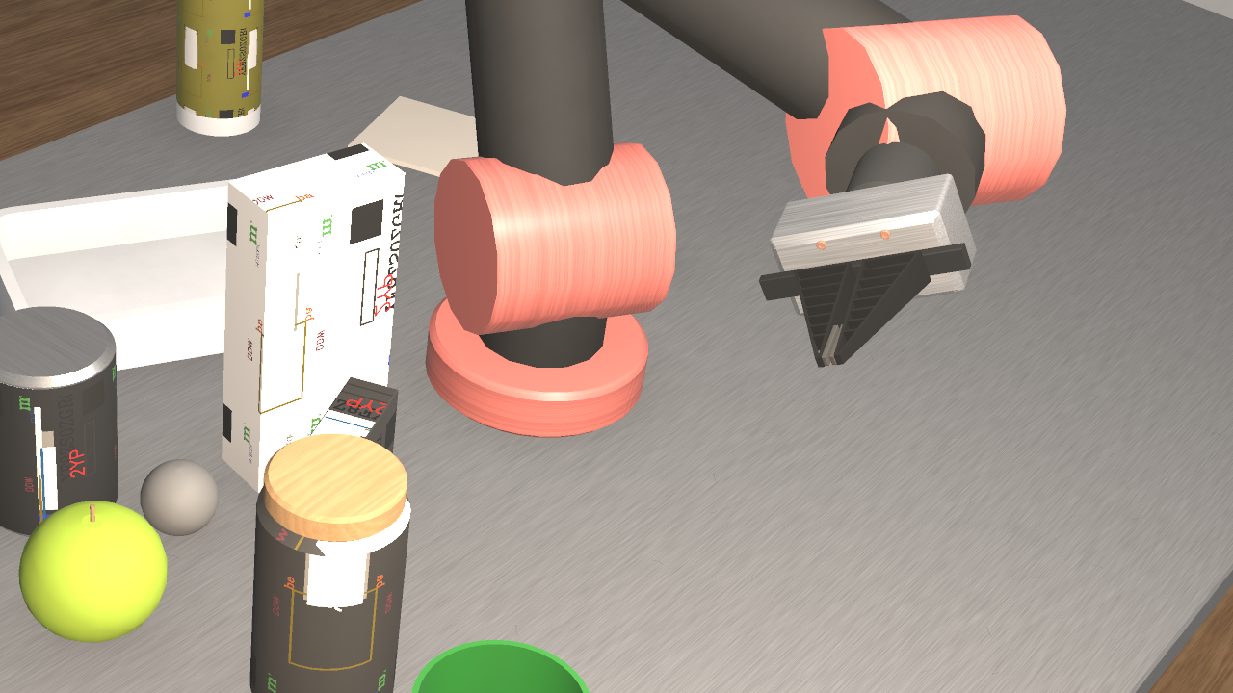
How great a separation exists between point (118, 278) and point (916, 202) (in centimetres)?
57.5

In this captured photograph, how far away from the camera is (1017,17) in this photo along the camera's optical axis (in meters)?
1.085

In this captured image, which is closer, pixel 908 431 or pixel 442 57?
pixel 908 431

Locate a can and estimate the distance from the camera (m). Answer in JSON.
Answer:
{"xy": [55, 414], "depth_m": 1.001}

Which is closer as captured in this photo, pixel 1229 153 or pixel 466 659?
pixel 466 659

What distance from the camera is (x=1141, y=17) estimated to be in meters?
1.884

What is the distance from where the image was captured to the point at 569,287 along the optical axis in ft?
3.743

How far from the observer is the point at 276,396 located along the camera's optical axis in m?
1.076

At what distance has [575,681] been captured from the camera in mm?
898

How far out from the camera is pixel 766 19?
1.067 metres

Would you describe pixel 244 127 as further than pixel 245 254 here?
Yes

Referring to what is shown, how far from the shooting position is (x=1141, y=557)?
3.837 ft

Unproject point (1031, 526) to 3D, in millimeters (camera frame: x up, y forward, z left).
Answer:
(-112, 1180, -257)

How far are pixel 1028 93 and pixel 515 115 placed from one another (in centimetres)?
29.9

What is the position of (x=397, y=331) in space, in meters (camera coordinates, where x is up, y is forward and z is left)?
(0.010, 1.262, 0.145)

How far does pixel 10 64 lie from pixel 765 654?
242.5cm

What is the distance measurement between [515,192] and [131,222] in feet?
1.040

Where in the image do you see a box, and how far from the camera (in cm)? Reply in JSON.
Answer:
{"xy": [305, 295], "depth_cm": 105.1}

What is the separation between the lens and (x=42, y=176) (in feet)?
4.471
